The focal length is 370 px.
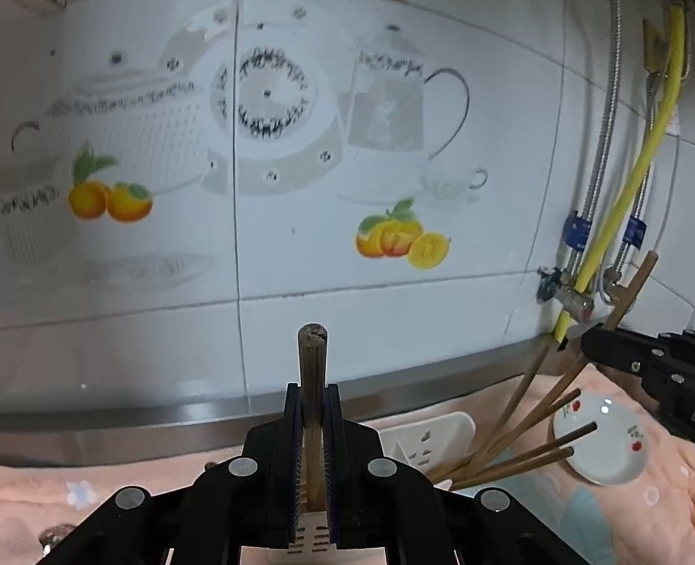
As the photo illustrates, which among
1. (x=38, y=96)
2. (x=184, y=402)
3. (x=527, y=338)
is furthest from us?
(x=527, y=338)

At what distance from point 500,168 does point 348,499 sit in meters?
0.34

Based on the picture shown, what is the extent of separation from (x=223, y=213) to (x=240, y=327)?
0.342 feet

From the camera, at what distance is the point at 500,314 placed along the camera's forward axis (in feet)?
1.42

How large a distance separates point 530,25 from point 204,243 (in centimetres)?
37.4

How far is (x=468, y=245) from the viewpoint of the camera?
36.0 cm

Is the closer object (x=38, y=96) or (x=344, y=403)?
(x=38, y=96)

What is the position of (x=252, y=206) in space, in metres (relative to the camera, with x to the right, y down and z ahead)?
(-0.070, -0.057, 0.264)

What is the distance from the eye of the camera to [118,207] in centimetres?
22.3

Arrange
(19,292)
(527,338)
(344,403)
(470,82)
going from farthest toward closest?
(527,338)
(344,403)
(470,82)
(19,292)

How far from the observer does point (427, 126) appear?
28.3 cm

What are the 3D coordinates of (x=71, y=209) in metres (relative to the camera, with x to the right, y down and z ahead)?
(-0.199, -0.057, 0.207)

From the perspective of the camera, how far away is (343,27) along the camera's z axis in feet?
0.73

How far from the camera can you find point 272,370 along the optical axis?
342 millimetres

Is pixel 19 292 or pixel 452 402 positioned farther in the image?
pixel 452 402

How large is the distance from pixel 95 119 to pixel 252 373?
262 millimetres

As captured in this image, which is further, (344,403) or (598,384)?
(598,384)

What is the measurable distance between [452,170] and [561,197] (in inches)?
7.02

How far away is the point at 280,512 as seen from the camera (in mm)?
63

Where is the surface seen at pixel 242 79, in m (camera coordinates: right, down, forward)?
(-0.068, -0.141, 0.217)

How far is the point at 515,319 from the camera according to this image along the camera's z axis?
451mm

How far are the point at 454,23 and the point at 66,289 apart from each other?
390 millimetres

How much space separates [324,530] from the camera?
235mm
